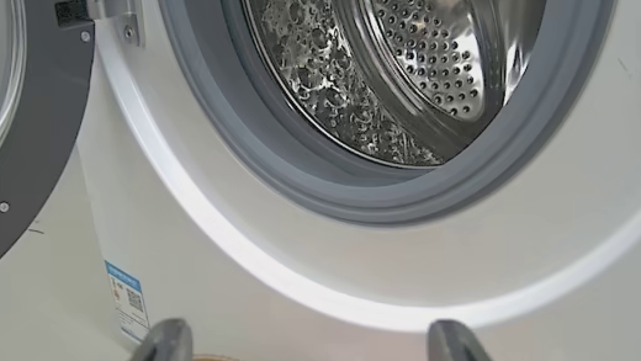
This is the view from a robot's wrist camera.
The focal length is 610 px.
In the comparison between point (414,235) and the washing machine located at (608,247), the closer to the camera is the washing machine located at (608,247).
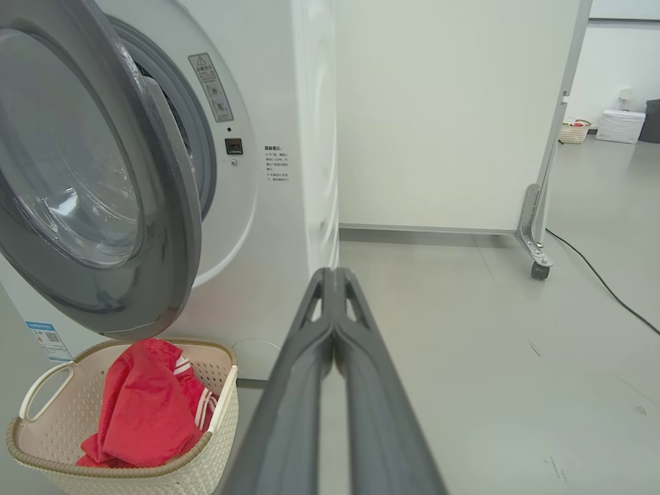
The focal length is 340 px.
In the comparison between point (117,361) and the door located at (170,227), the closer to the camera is the door located at (170,227).
